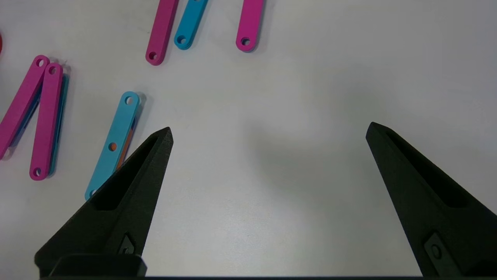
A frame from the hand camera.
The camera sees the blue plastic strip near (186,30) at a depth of 10.4 inches.
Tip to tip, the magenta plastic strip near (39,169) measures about 5.1 inches.
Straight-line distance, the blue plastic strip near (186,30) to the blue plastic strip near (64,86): 6.2 inches.
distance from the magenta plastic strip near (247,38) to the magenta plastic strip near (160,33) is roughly 3.7 inches
